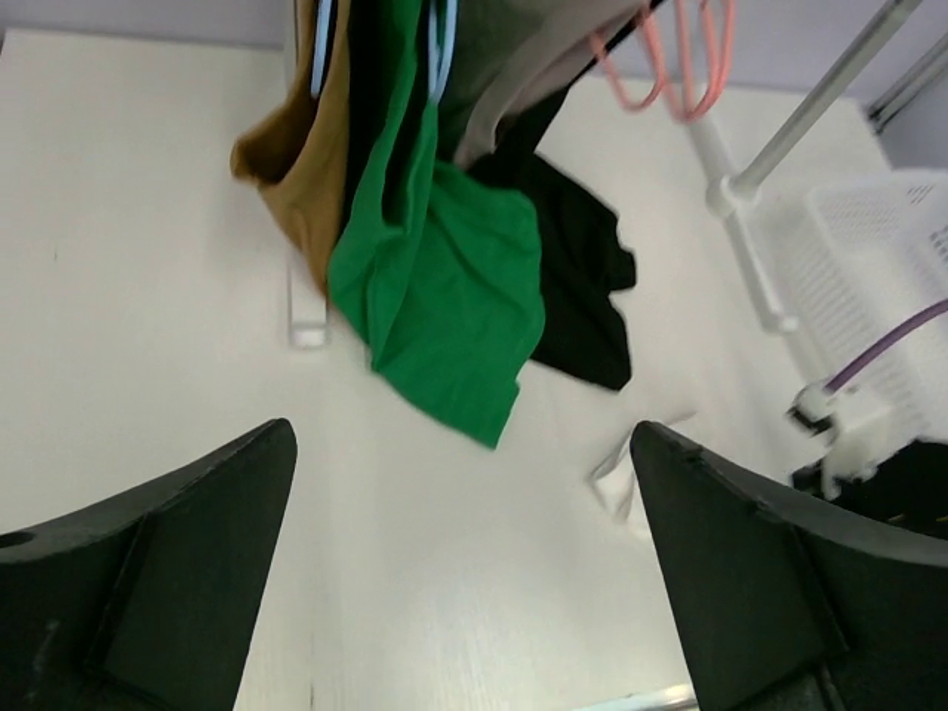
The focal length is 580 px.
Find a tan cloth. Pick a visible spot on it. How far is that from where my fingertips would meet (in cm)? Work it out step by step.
Where the fingertips would meet: pixel (468, 435), depth ≈ 14.9 cm
Tan cloth: pixel (294, 154), depth ≈ 39.3 cm
Ahead = object depth - fingertip depth = 39.3 - 14.9 = 24.4 cm
Right of the fingertips ≈ -12.3 cm
Down from the fingertips ≈ -16.0 cm
Distance = sqrt(ahead^2 + right^2 + down^2) = sqrt(24.4^2 + (-12.3)^2 + (-16.0)^2) = 31.7 cm
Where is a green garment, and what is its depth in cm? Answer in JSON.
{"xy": [436, 258], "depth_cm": 52.2}
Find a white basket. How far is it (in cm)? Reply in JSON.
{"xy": [864, 228], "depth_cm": 68.3}
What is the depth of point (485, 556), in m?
0.474
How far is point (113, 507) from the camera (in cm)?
8.9
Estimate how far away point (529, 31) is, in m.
0.374
